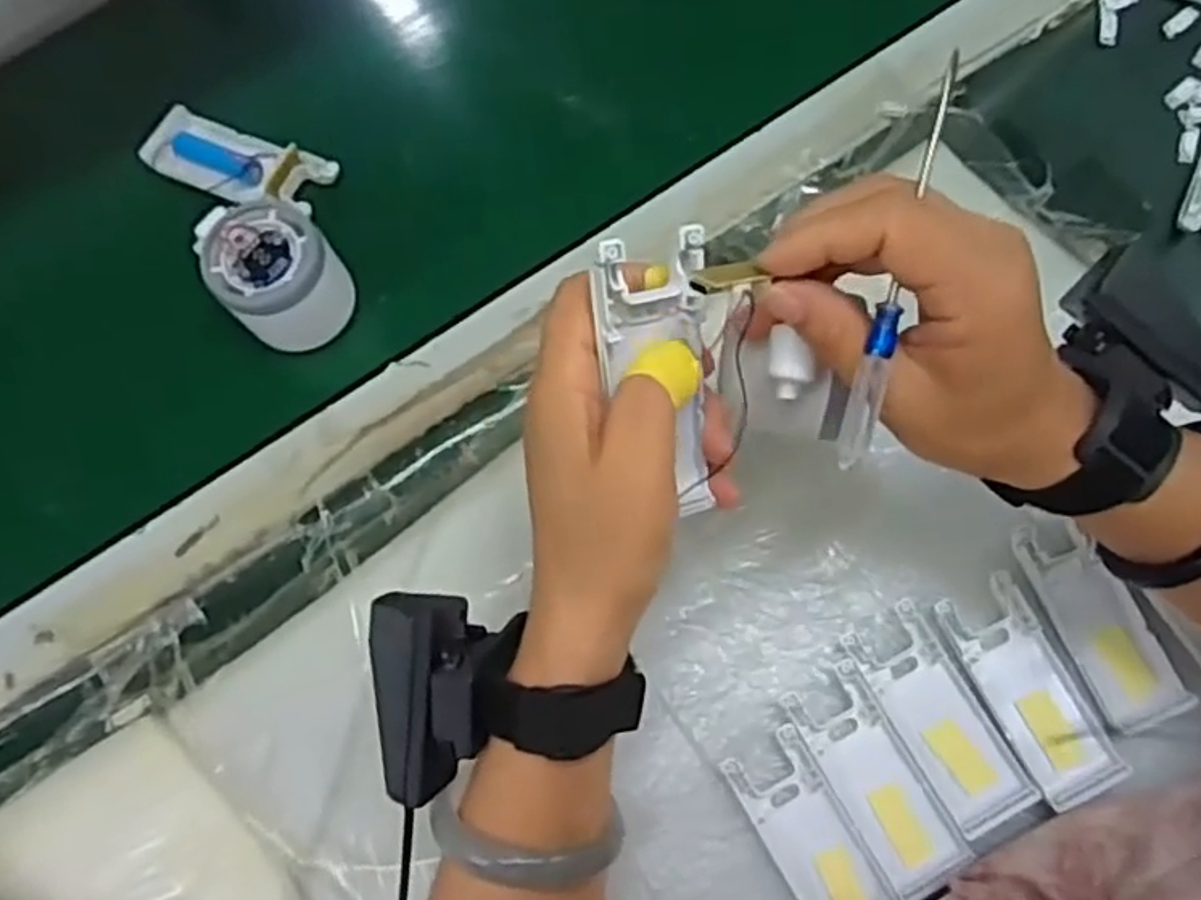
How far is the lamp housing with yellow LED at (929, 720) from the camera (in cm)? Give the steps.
Opposite edges: (871, 621), (1005, 825)
Physical size ≈ 11.2 cm
Size in pixels = √((1005 - 871)² + (825 - 621)²) = 244 px
Focal length ≈ 900 px
Distance from the camera = focal length × physical size / size in pixels = 900 × 11.2 / 244 = 41.3 cm
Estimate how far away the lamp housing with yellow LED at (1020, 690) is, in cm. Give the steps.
Opposite edges: (947, 600), (1073, 808)
Physical size ≈ 11.1 cm
Size in pixels = √((1073 - 947)² + (808 - 600)²) = 243 px
Distance from the camera = focal length × physical size / size in pixels = 900 × 11.1 / 243 = 41.1 cm
